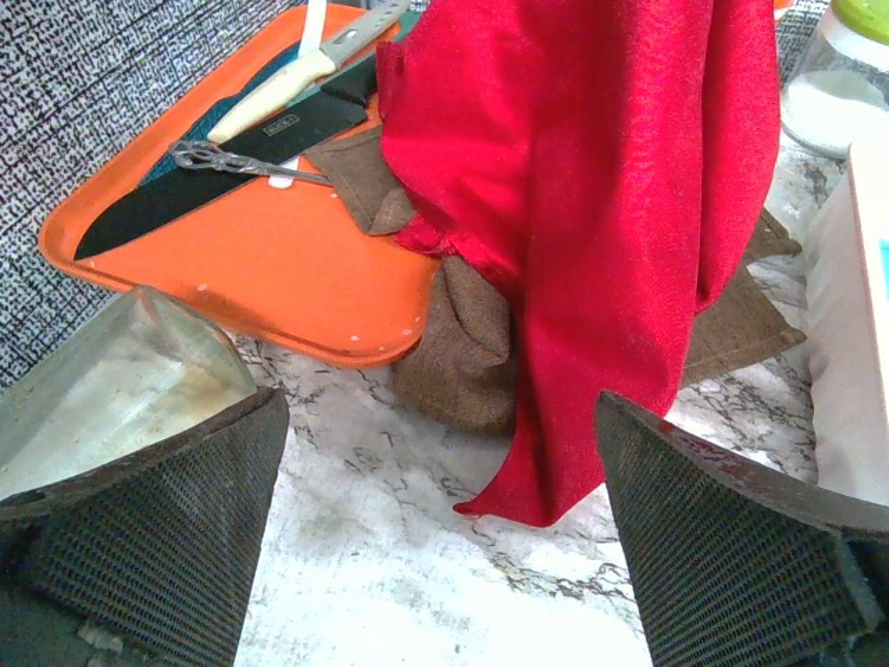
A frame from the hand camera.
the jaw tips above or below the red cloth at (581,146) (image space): below
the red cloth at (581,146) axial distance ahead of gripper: 100 mm
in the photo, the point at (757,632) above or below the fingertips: below
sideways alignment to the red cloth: right by 57 mm
